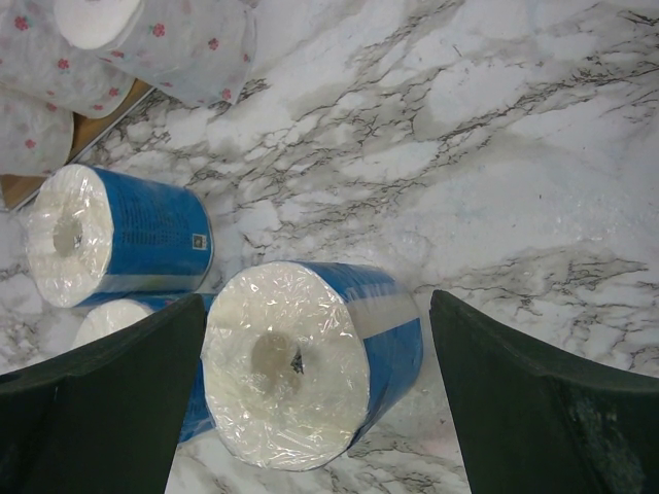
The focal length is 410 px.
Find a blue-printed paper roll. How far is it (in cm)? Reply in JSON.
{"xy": [312, 350], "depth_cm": 20.2}
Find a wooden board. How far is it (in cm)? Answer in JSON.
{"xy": [16, 187], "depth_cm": 49.9}
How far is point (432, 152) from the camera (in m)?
0.289
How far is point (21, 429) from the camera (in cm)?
6.1
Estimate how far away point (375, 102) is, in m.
0.310
